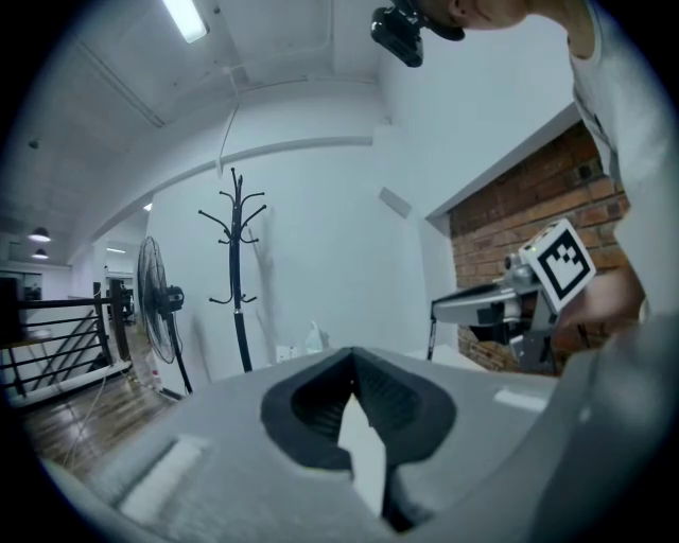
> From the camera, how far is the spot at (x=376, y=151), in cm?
About 92.8 centimetres
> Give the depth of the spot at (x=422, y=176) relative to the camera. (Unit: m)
About 0.760 metres
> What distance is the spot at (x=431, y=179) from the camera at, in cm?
About 69.3 centimetres
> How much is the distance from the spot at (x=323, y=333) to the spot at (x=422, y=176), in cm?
About 91.9 centimetres
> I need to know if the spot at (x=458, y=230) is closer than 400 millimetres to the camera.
No
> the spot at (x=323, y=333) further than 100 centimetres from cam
No
